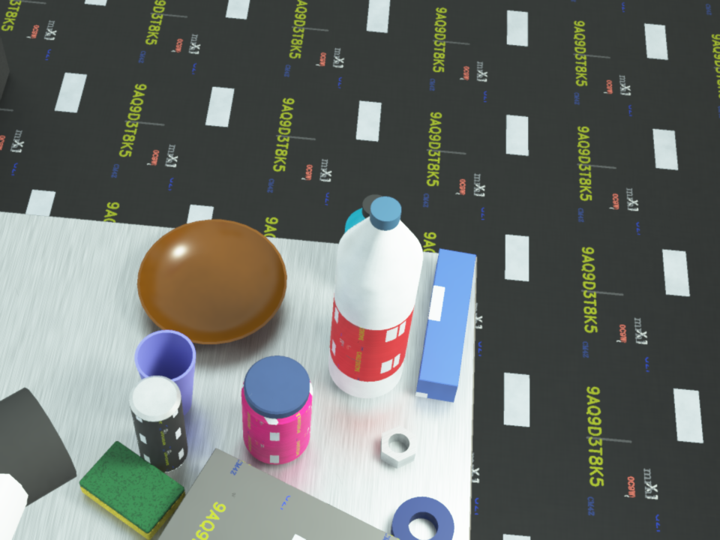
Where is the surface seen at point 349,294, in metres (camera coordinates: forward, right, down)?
(1.255, -0.010, 0.025)

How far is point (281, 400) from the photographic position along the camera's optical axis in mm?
1273

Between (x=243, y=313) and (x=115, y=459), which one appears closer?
(x=115, y=459)

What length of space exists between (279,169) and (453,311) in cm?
131.7

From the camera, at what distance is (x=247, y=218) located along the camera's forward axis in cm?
262.2

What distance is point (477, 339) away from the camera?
2489 mm

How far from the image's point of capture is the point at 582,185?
8.947ft

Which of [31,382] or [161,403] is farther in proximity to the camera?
[31,382]

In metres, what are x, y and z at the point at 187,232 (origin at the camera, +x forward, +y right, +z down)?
(1.505, -0.213, -0.046)

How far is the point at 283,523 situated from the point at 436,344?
0.933 ft

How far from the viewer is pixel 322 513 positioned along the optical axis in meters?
1.283

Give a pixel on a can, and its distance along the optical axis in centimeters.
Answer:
(159, 422), 124.9 centimeters

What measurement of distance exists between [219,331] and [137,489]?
0.224 metres

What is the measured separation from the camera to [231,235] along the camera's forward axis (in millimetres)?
1512

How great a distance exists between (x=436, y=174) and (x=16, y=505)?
6.151 ft

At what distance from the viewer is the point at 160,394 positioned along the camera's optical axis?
125.8cm

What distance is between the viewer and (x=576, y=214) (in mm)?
2682

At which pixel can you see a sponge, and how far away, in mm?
(133,490), 1315 mm

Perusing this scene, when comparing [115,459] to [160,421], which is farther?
[115,459]
